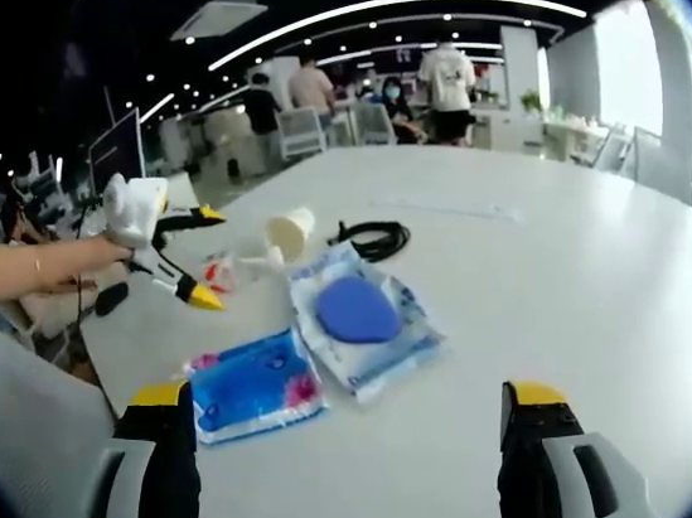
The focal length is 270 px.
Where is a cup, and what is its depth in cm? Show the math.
Position in the image: (288, 231)
Edges: (286, 214), (300, 255)
Apparent size = √((300 − 286)² + (255 − 214)²) = 43 px
Physical size ≈ 6.7 cm
Depth = focal length × physical size ÷ apparent size = 270 × 6.7 ÷ 43 = 42.1 cm
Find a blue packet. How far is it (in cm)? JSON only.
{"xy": [257, 387], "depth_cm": 22.1}
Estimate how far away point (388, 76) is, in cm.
249.3
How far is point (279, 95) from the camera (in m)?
2.737
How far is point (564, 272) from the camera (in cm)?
27.8
